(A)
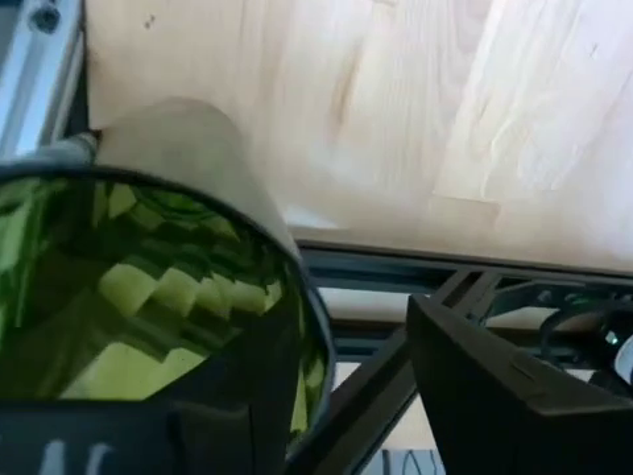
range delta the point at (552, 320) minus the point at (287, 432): 19 cm
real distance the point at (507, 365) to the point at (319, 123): 17 cm
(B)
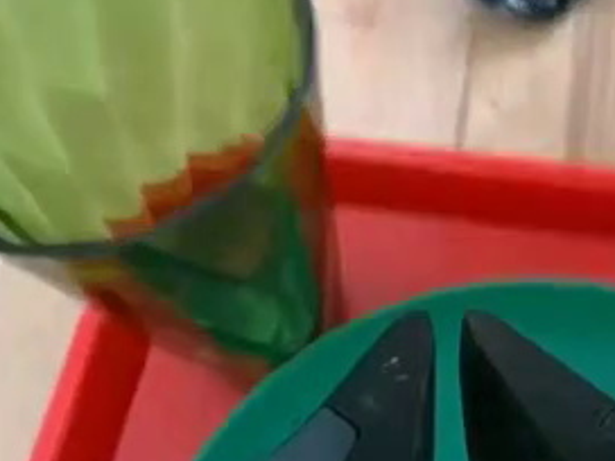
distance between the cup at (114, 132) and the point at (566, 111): 19 cm
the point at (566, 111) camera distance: 31 cm
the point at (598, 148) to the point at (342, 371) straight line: 15 cm
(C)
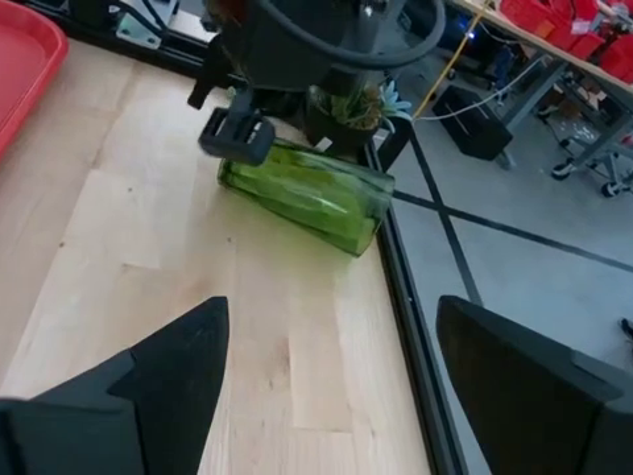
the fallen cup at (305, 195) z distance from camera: 42 cm
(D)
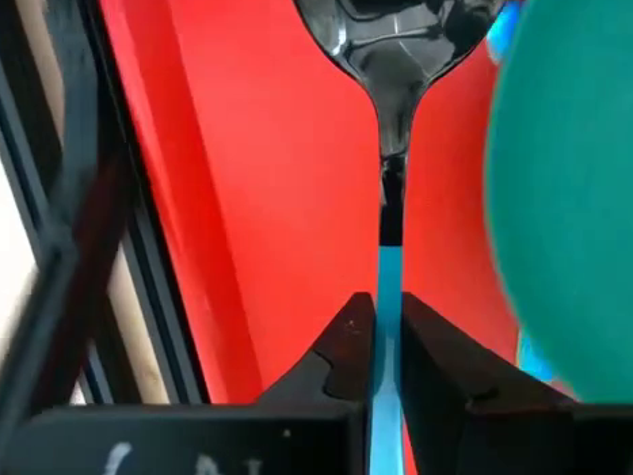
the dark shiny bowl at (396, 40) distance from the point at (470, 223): 13 cm
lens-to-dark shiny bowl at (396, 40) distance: 8 cm
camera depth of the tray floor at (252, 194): 22 cm
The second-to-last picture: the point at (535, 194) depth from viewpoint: 282 cm
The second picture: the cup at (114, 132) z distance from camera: 21 cm
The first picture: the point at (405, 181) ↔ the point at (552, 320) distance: 14 cm
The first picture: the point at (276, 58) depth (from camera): 20 cm
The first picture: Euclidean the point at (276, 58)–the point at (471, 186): 13 cm
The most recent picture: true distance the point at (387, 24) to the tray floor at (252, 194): 15 cm
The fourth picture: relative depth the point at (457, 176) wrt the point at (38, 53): -3 cm
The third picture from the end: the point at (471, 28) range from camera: 34 cm
